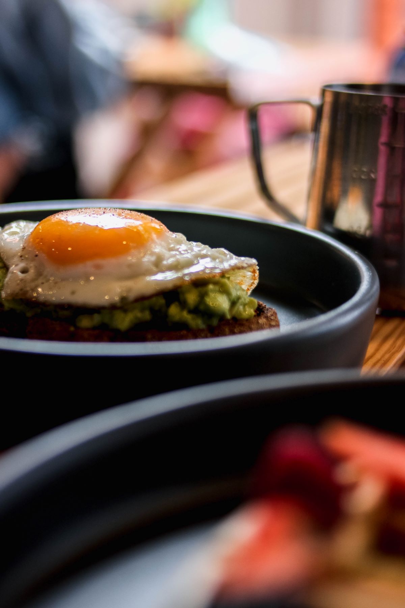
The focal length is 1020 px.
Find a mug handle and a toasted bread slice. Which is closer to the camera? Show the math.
Mug handle: at (257, 155), depth ≈ 47.5 cm
Toasted bread slice: at (143, 334), depth ≈ 33.5 cm
Comparison: 33.5 < 47.5
Closer to the camera: toasted bread slice
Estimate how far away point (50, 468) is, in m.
0.209
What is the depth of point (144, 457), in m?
0.219
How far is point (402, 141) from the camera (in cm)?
39.0
